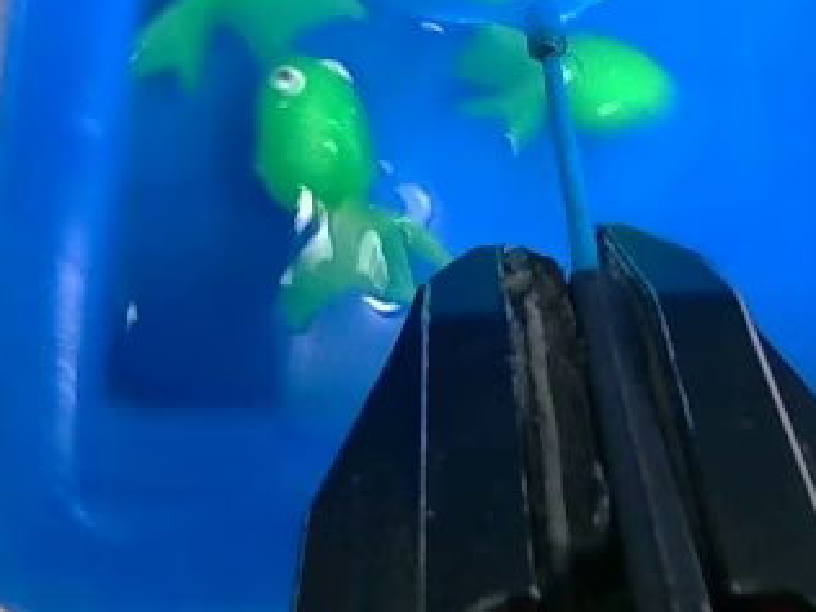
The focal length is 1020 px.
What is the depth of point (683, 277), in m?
0.08
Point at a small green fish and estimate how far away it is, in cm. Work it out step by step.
Location: (318, 169)
Edge pixels: (311, 57), (367, 296)
Apparent span = √((367 − 311)² + (296 − 57)²) = 245 px
Actual span ≈ 3.8 cm
Distance from the camera = focal length × actual span / apparent span = 1020 × 3.8 / 245 = 15.8 cm
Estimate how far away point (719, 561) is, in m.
0.06
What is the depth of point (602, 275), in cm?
8.1
